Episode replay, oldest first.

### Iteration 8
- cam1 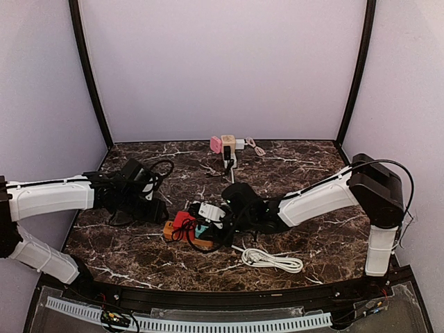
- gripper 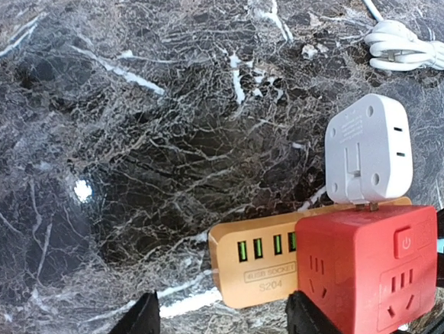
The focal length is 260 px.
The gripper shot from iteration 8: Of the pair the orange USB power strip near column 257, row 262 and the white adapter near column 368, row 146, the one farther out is the orange USB power strip.

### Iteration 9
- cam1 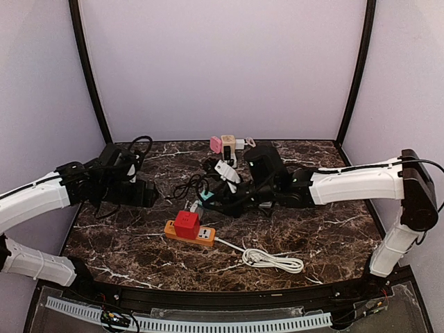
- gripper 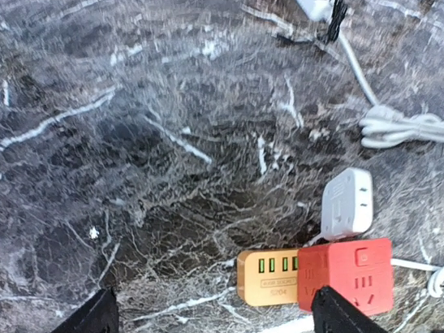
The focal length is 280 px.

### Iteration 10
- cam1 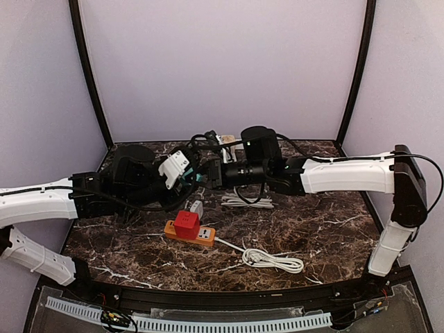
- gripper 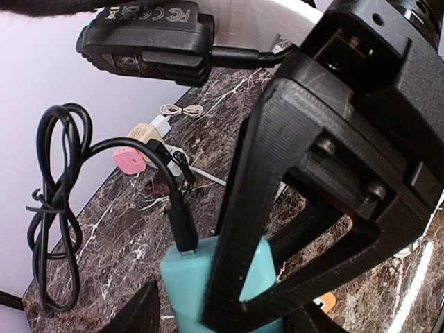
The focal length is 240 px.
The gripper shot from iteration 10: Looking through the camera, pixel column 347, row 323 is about nine inches away.
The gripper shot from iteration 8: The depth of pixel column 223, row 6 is seven inches.
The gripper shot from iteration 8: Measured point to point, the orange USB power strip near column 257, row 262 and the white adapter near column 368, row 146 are four inches apart.
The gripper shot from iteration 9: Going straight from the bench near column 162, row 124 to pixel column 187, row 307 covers seven inches.
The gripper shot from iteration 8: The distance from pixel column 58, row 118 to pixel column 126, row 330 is six inches.
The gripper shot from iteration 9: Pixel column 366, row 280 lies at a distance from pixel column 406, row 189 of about eight inches.
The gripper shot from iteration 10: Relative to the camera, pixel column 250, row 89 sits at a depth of twenty-two inches.
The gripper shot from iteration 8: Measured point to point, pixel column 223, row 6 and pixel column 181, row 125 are four inches apart.
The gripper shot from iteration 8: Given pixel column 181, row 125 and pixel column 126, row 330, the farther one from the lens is pixel column 181, row 125.
